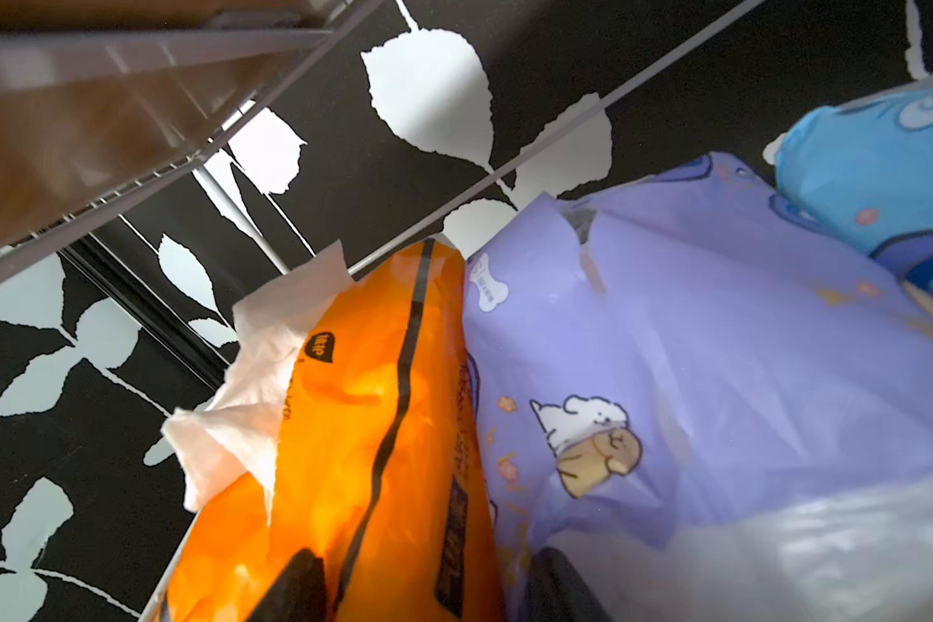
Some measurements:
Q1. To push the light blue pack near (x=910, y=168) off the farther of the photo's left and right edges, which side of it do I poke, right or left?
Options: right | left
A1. right

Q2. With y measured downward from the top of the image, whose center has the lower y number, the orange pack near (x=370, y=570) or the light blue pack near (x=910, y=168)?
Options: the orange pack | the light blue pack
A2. the light blue pack

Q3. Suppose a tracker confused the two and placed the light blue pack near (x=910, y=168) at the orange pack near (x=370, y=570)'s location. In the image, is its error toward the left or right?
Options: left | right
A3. left

